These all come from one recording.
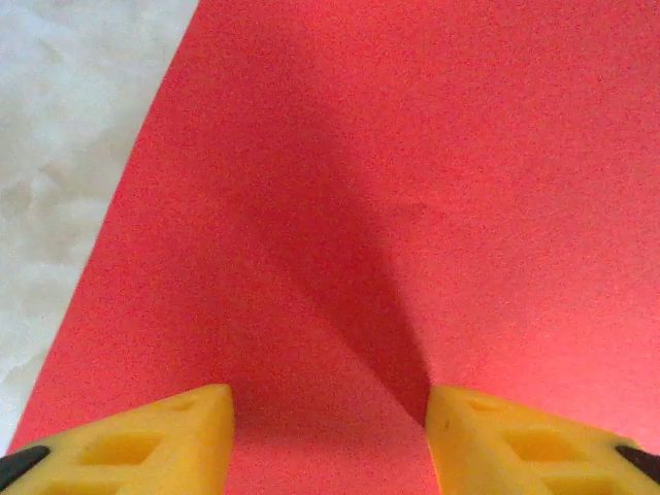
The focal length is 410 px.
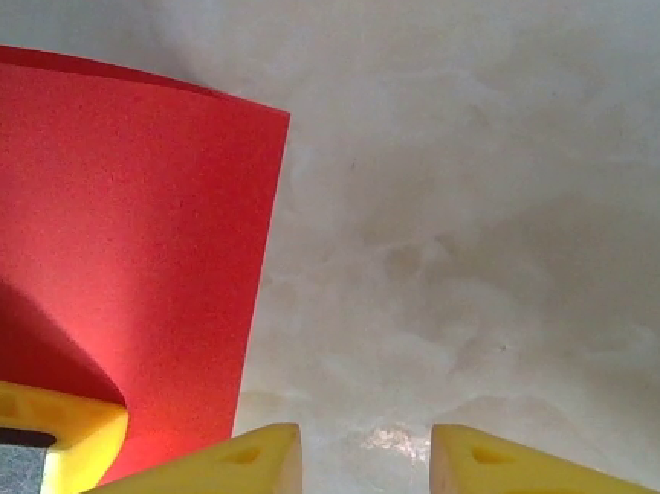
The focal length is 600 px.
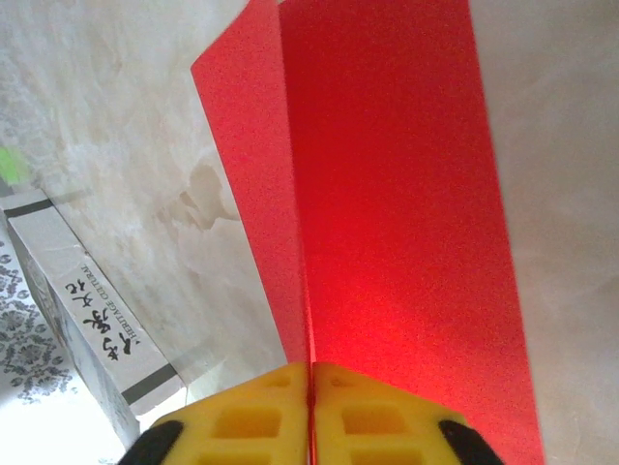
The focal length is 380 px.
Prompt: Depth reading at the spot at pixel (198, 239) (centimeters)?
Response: Looks like 18.7cm.

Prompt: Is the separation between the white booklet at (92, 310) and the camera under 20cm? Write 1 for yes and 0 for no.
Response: 0

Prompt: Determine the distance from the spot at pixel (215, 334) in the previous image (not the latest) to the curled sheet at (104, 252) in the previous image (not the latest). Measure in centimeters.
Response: That's roughly 3.5cm.

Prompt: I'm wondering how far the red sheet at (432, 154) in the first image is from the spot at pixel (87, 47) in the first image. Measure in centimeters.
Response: It comes to 7.6cm.

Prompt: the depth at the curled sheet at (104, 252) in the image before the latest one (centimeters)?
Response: That's 13.4cm.

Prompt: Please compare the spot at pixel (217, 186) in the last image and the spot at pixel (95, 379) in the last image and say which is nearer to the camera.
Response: The spot at pixel (217, 186) in the last image.

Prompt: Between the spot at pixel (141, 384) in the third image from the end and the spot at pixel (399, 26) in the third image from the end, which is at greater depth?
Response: The spot at pixel (141, 384) in the third image from the end is more distant.

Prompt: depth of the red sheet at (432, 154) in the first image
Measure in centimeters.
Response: It's roughly 8.2cm from the lens.

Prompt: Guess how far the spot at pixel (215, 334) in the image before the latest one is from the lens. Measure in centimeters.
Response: Somewhere near 15.3cm.

